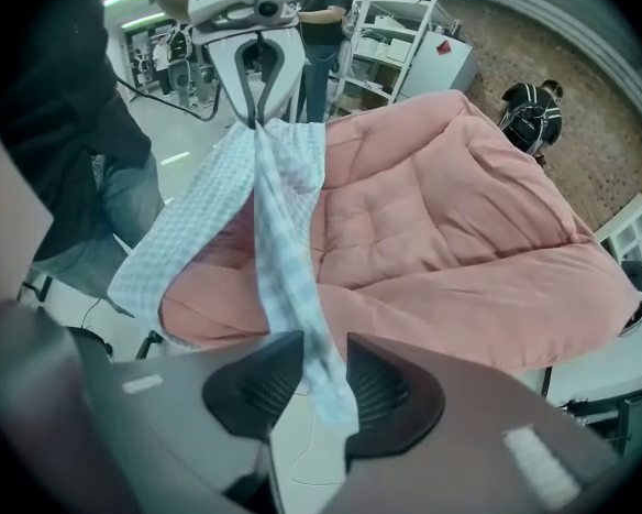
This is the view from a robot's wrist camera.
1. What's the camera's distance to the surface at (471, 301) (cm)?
11.3 centimetres
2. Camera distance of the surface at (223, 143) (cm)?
36.4 centimetres
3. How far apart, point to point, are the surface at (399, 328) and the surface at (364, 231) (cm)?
32.4 centimetres
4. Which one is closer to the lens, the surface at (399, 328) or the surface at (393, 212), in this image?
the surface at (399, 328)
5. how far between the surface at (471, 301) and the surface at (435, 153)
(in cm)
36.4 centimetres
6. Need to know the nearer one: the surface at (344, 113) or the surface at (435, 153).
the surface at (435, 153)
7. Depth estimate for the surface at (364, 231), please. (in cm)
42.4 centimetres
